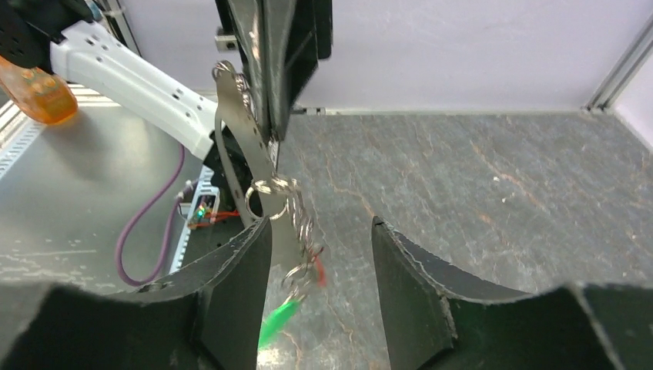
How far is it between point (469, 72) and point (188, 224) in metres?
0.634

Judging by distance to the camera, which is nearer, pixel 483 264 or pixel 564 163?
pixel 483 264

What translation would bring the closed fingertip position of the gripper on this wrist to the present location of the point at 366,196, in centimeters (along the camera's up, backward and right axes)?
(-0.1, -39.4, 6.9)

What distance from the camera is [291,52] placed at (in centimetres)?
19.2

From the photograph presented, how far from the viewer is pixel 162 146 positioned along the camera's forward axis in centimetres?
61.9

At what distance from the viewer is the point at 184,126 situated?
40.3 centimetres

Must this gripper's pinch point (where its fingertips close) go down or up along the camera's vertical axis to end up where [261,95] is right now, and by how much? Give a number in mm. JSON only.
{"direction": "up", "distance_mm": 64}

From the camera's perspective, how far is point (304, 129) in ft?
2.162

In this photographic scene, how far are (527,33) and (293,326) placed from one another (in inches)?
27.04

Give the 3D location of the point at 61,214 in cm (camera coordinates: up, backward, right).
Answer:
(-4.4, -51.2, -40.8)

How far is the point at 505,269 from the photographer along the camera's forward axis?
1.507 feet

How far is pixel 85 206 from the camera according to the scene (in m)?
0.523

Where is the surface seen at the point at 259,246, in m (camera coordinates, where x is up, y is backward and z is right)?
(-0.022, -0.120, -0.024)

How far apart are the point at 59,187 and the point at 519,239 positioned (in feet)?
2.415

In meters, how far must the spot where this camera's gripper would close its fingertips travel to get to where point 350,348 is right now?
0.300

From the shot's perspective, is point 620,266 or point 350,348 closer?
point 350,348

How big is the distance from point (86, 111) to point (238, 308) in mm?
780

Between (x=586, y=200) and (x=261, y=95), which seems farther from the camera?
(x=586, y=200)

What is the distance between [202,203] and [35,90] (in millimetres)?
396

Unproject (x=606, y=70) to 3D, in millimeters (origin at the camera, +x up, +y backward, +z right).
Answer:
(248, -708, 604)

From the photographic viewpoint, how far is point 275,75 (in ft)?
0.561

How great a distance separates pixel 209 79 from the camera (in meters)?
0.716

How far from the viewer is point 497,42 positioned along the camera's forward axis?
663 millimetres

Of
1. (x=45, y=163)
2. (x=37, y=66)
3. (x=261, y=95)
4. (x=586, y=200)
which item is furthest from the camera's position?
(x=45, y=163)

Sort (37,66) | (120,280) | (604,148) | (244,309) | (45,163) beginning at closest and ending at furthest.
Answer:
(244,309)
(37,66)
(120,280)
(45,163)
(604,148)

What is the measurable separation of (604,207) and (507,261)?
21.7 centimetres

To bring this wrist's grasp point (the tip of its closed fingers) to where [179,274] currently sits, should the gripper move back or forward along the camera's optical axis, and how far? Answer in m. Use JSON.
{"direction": "back", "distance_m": 0.064}
